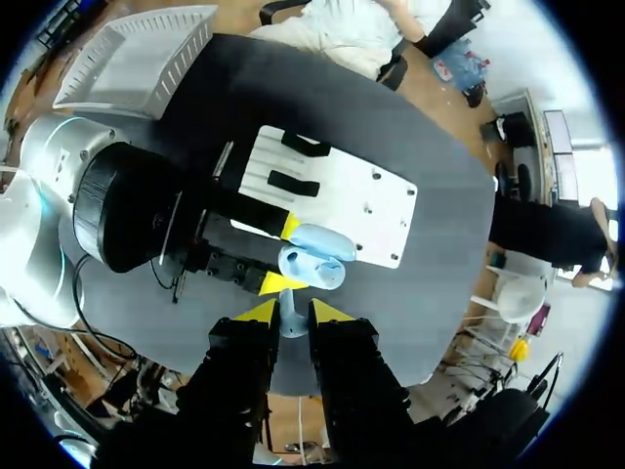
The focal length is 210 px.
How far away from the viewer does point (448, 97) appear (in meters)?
1.230

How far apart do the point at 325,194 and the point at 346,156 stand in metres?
0.072

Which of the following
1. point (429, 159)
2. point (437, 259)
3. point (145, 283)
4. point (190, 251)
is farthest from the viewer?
point (437, 259)

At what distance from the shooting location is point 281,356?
32.6 cm

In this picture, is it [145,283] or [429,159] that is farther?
[429,159]

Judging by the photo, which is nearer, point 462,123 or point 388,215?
point 388,215

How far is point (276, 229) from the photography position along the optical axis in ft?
0.477

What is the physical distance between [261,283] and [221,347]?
0.084 meters

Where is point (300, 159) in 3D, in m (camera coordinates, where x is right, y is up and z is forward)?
(-0.002, 0.101, 0.296)

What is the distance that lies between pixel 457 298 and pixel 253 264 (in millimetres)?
558

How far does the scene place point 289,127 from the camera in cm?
29.6

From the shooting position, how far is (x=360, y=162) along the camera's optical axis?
316 mm

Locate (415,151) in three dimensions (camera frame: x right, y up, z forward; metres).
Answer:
(0.226, 0.151, 0.346)

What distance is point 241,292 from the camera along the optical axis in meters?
0.302

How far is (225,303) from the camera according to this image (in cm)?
29.8

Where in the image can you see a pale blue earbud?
(290, 319)

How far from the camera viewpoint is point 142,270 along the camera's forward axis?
26.4 cm

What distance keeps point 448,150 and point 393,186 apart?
0.215m
